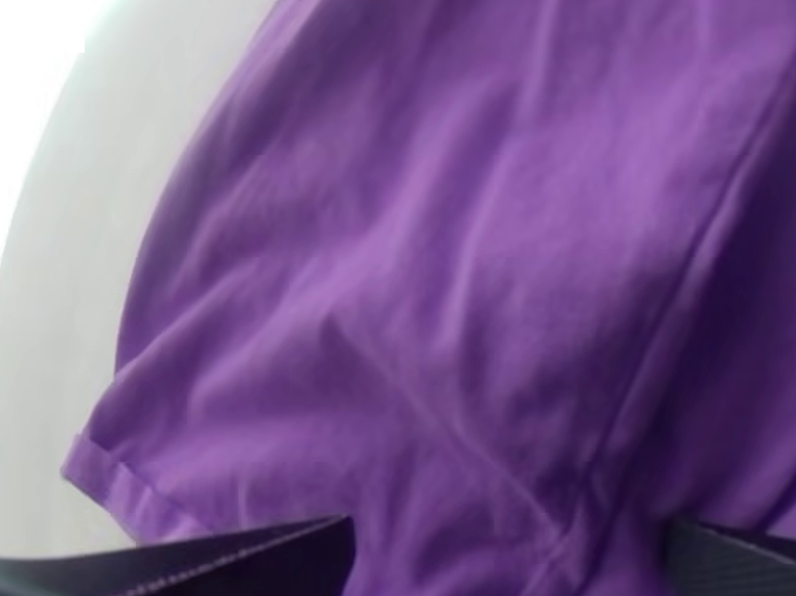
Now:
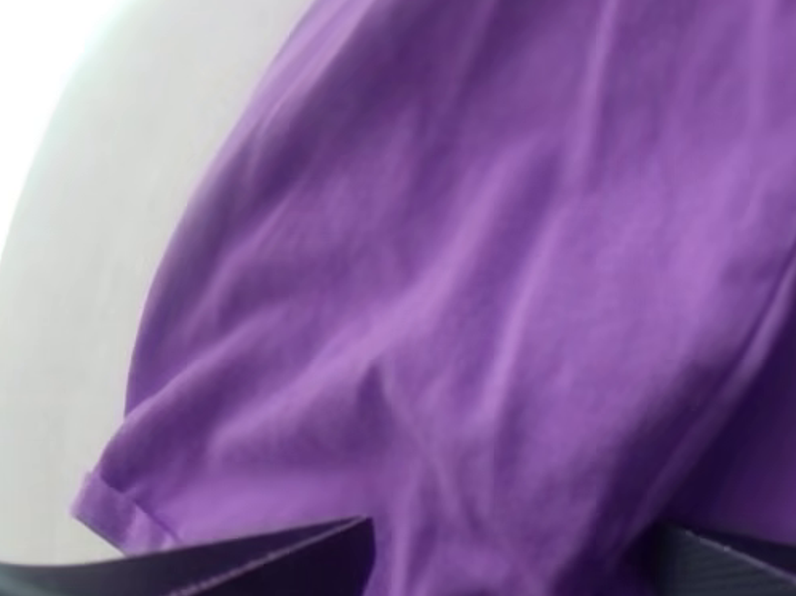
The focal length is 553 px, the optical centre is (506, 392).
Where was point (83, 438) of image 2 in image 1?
[76, 404]
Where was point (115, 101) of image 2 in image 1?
[113, 84]
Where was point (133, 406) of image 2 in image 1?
[121, 367]
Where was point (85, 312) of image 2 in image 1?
[81, 282]
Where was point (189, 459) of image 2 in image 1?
[171, 413]
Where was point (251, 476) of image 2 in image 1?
[222, 422]
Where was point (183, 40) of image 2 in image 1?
[176, 24]
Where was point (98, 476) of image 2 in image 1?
[87, 437]
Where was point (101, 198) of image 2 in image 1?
[98, 175]
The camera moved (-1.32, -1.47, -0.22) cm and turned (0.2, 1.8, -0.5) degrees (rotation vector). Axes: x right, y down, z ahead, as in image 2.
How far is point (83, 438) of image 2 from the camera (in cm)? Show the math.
In image 1: (76, 404)
Lens distortion: too large to triangulate
Depth by eye: about 17.9 cm
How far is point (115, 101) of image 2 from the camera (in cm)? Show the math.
In image 1: (113, 84)
Lens distortion: too large to triangulate
Depth by eye: about 18.4 cm
